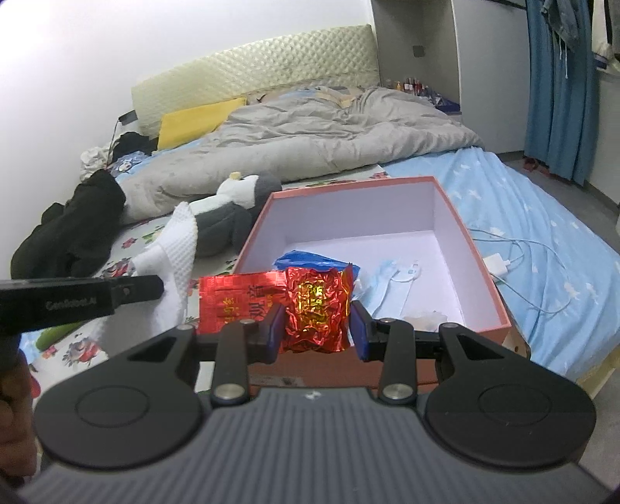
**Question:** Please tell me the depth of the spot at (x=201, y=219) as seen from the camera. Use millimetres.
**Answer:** 532mm.

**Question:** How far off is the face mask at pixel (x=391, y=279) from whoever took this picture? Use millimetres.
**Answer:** 459mm.

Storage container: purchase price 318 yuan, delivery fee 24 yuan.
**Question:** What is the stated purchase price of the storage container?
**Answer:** The stated purchase price is 318 yuan.

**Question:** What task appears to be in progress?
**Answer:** Moving a shiny red item with a gripper

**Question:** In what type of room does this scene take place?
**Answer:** A bedroom

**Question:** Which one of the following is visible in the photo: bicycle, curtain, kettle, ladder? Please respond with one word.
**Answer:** Curtain

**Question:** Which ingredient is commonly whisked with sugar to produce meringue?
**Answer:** Egg whites

